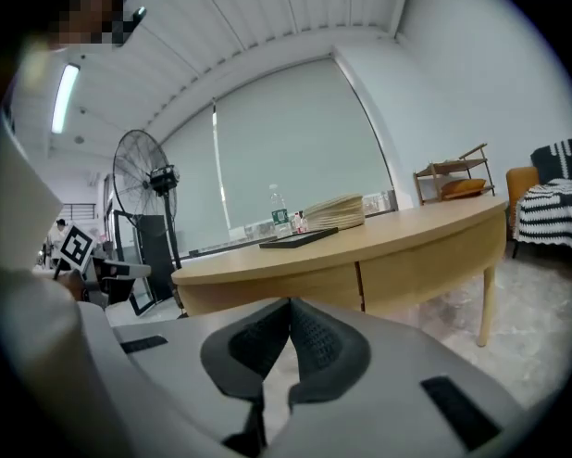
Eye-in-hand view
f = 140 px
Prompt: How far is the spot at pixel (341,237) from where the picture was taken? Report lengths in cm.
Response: 28.0 cm.

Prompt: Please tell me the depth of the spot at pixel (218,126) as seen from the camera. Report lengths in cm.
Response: 158.8 cm.

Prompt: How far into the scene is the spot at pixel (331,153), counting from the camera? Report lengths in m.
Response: 1.271 m.

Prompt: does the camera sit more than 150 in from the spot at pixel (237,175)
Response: No.

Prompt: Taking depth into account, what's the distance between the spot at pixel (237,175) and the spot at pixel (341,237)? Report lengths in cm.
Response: 158.2 cm.

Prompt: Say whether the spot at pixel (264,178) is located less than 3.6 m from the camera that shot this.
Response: Yes.

